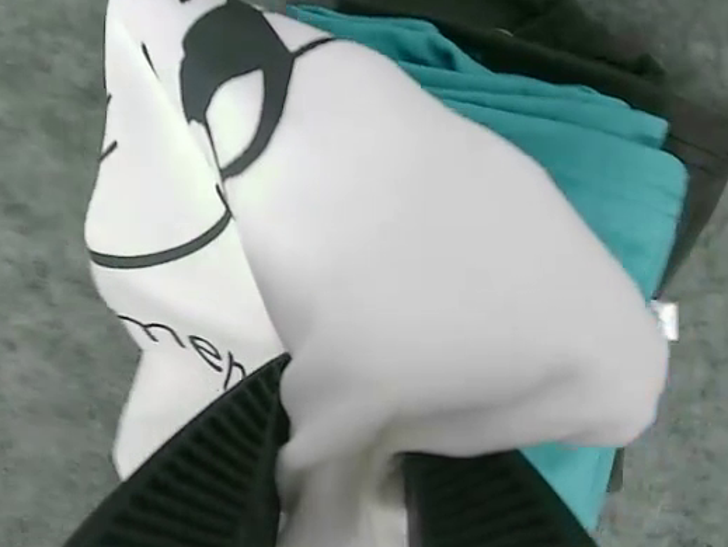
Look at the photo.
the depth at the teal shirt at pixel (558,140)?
Approximately 18.8 centimetres

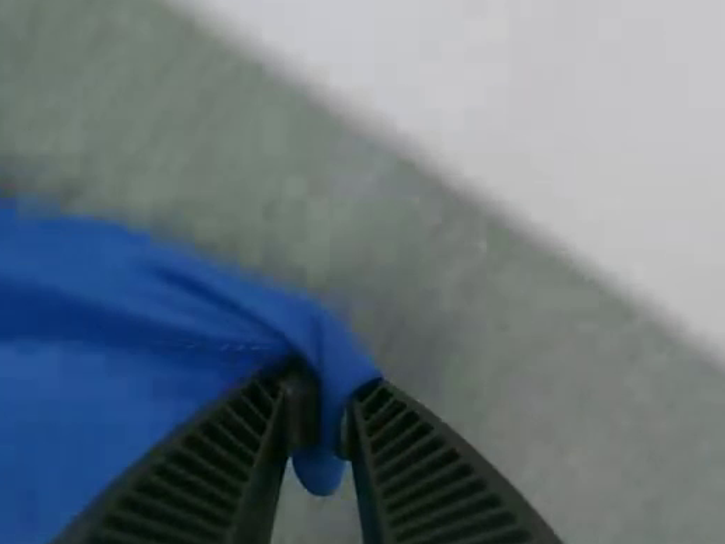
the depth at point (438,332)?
Approximately 33.5 centimetres

